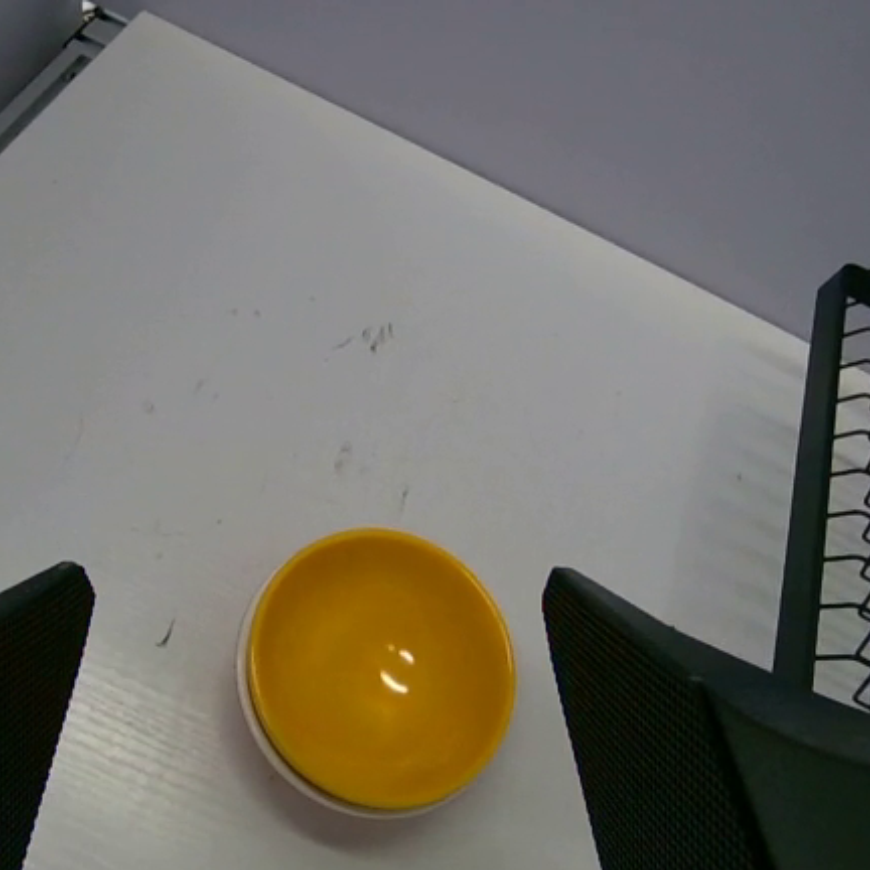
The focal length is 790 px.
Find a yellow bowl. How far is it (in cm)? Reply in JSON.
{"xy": [377, 643], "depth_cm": 34.3}
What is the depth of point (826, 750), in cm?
6.6
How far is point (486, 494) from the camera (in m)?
0.44
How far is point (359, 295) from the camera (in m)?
0.48
